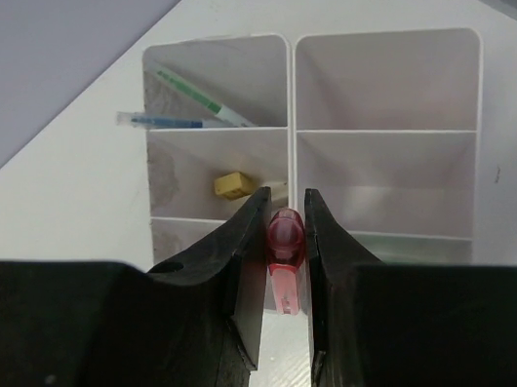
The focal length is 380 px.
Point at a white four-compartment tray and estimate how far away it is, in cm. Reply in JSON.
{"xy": [368, 116], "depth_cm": 27.8}
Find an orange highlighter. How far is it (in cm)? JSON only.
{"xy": [286, 230], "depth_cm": 11.6}
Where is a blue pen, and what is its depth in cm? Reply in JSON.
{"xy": [136, 119], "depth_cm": 22.5}
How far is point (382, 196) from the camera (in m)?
0.30
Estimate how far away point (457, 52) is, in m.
0.20
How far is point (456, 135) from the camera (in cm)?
19.1
